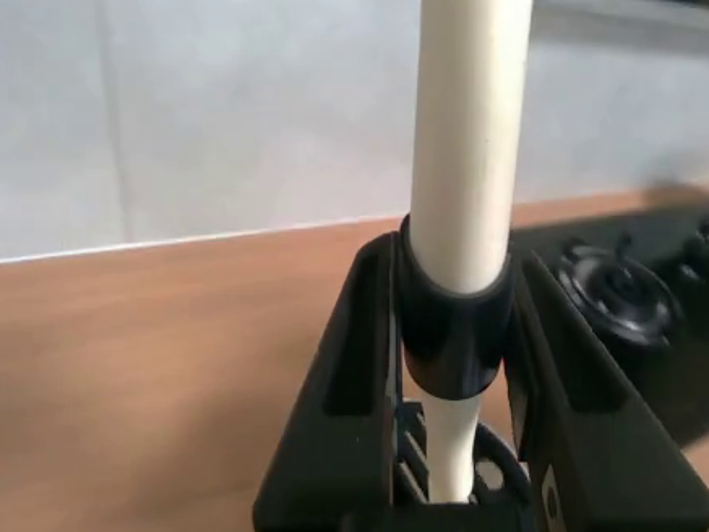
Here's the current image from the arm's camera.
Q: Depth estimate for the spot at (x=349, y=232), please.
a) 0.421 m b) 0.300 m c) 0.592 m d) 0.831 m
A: d) 0.831 m
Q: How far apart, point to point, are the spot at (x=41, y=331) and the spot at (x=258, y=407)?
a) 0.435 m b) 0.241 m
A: b) 0.241 m
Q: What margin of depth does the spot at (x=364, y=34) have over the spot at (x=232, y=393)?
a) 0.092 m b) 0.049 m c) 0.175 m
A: a) 0.092 m
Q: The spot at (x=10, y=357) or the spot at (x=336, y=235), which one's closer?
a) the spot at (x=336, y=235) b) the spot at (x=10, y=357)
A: b) the spot at (x=10, y=357)
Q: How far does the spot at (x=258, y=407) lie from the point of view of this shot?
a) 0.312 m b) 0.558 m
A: b) 0.558 m
